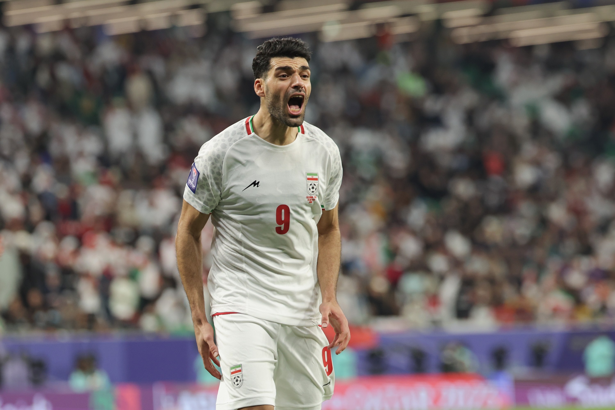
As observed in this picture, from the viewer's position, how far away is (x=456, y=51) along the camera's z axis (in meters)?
39.7

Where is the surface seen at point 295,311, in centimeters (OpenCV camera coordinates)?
(-6, 52, 823)

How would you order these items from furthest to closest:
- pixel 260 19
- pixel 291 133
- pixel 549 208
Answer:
pixel 260 19 → pixel 549 208 → pixel 291 133

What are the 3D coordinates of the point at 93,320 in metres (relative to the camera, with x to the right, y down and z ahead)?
(-2.80, 1.51, 21.78)

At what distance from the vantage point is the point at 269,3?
3503cm

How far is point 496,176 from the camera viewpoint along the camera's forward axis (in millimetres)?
32812

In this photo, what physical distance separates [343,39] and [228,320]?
31503mm

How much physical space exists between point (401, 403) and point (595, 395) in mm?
2367

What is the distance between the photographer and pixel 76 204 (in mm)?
26937

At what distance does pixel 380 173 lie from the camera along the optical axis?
32937 millimetres

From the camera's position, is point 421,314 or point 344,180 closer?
point 421,314

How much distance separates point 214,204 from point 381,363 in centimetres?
1255

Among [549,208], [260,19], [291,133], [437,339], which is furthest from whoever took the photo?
[260,19]

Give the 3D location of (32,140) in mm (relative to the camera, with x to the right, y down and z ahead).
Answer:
(-4901, -1150, 29766)

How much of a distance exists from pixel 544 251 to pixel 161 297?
26.6ft

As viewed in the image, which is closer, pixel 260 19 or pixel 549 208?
pixel 549 208

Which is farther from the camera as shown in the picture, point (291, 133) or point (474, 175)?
point (474, 175)

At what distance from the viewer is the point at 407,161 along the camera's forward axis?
33906 millimetres

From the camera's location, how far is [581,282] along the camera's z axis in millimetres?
26797

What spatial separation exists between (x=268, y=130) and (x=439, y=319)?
16.0 metres

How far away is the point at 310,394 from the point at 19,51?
25.3m

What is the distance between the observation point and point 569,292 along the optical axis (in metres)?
26.0

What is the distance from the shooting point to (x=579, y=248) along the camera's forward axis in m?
29.2
